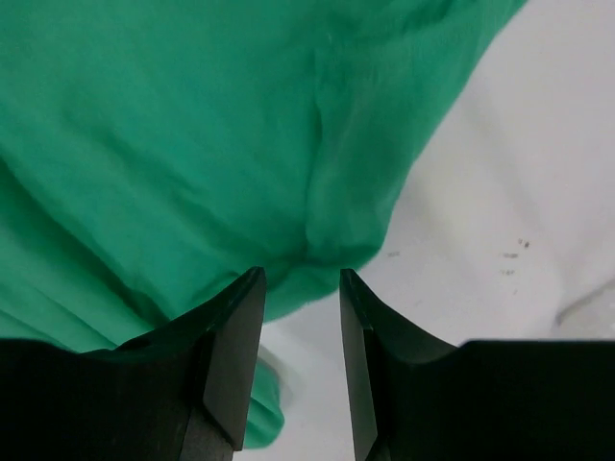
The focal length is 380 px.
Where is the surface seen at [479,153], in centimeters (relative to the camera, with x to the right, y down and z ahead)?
(8.7, -4.0, 20.1)

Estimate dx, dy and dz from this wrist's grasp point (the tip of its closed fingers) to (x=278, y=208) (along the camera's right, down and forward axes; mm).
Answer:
(-14, -29, 46)

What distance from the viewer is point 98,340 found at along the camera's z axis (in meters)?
0.22

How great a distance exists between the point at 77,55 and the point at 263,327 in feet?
0.56

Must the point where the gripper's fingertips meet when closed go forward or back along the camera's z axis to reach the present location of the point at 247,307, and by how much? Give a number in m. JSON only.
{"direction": "back", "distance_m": 0.035}

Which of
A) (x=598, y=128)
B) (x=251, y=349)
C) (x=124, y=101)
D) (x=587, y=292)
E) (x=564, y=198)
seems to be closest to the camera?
(x=251, y=349)

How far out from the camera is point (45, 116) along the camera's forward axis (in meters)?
0.15

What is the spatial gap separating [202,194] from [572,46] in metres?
0.19

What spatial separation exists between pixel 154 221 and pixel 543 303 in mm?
267

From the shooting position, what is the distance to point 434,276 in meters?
0.24

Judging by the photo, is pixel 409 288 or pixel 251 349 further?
pixel 409 288

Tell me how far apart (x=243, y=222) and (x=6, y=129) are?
107 millimetres

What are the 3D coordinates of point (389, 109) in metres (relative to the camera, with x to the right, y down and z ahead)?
(0.033, -0.053, 0.170)

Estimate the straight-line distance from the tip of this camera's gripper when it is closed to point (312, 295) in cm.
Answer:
5.4

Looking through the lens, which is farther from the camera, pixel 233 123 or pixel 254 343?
pixel 233 123

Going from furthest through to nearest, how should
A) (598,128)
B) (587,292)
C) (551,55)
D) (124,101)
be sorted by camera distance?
(587,292) → (598,128) → (551,55) → (124,101)

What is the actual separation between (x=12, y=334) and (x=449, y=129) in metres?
0.26

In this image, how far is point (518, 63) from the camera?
0.588 ft

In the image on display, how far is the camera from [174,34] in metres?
0.15

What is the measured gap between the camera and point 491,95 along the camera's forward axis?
185 mm

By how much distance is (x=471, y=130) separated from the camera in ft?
0.63

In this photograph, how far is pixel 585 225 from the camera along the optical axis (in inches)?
9.42

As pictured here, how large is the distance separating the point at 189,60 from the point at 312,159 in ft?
0.23

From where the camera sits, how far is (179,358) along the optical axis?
6.3cm

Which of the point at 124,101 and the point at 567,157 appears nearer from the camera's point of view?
the point at 124,101

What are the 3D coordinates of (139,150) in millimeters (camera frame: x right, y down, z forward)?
(-80, -35, 169)

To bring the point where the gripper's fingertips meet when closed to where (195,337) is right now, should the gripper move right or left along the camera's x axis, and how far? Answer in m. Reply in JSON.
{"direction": "left", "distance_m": 0.020}
